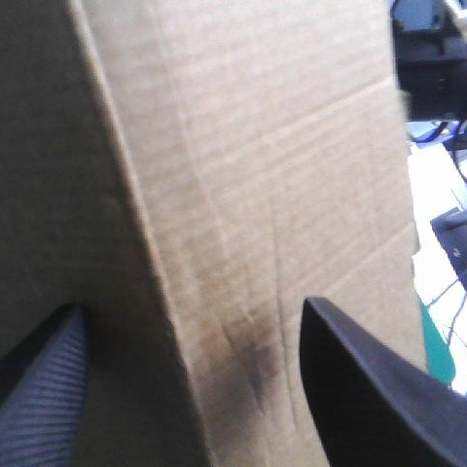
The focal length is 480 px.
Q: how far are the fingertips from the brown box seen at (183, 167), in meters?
Something like 0.043 m.
